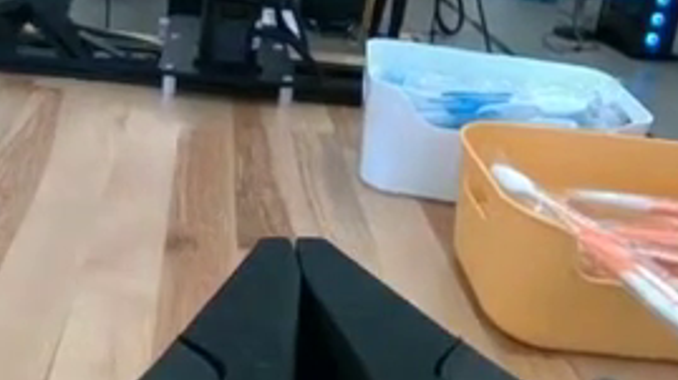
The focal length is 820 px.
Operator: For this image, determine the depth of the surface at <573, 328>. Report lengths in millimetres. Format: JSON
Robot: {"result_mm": 442}
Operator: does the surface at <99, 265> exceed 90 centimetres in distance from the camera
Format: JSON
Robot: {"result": false}
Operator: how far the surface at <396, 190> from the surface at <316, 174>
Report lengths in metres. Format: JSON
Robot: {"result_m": 0.060}
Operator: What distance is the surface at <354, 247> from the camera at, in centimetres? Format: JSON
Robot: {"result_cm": 52.4}
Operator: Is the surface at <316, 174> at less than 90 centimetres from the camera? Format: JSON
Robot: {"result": true}
